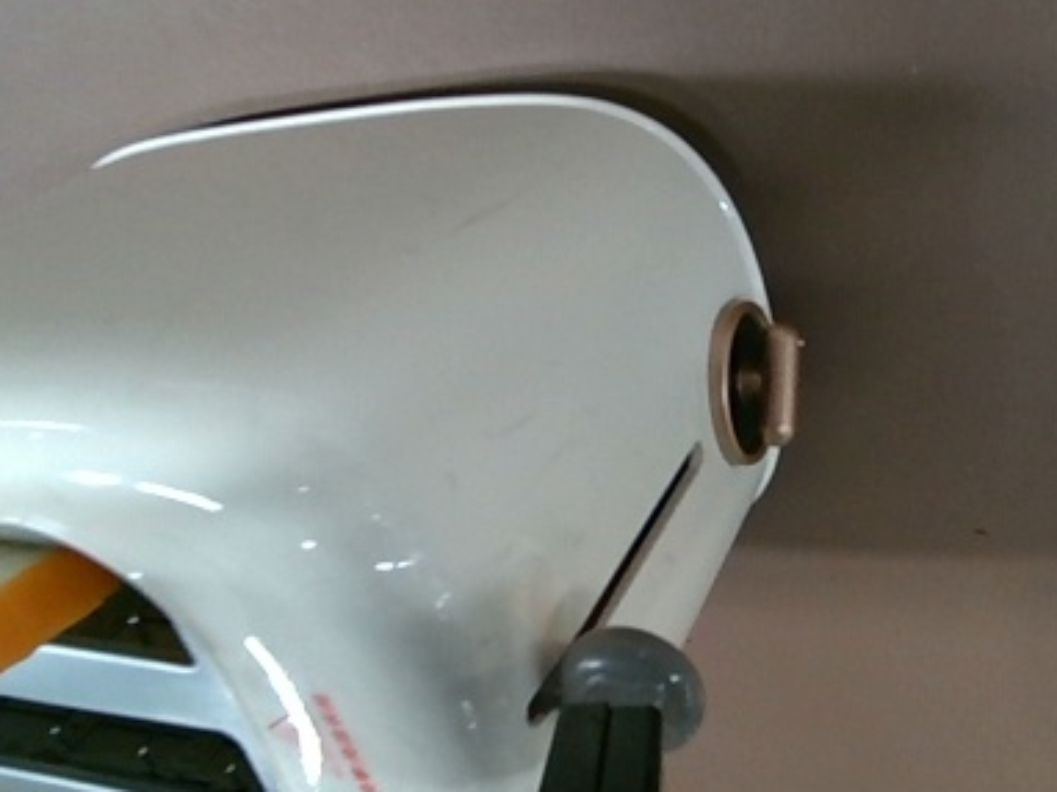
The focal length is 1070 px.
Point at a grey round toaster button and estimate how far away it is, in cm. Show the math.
Pixel: (626, 674)
Edges: (561, 669), (705, 700)
Size in pixels = √((705 − 561)² + (700 − 669)²) = 147 px
Real size ≈ 2.3 cm
Depth = focal length × real size ÷ size in pixels = 1070 × 2.3 ÷ 147 = 16.7 cm
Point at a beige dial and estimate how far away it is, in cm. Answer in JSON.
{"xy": [759, 383], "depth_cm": 25.7}
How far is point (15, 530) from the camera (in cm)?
17.7
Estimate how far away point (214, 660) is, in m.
0.172
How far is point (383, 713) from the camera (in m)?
0.163
